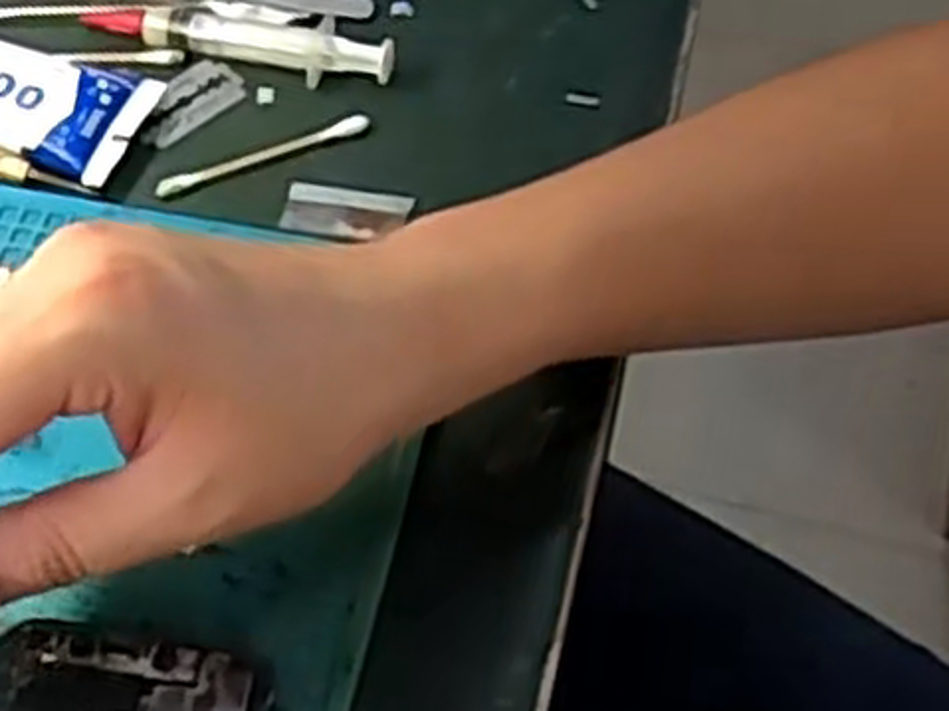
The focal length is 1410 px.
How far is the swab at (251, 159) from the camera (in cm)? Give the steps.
Opposite edges: (154, 193), (372, 120)
Real span ≈ 7.4 cm
Span in the image = √((372 − 154)² + (193 − 120)²) = 230 px
Depth = focal length × real span / span in the image = 1410 × 7.4 / 230 = 45.4 cm
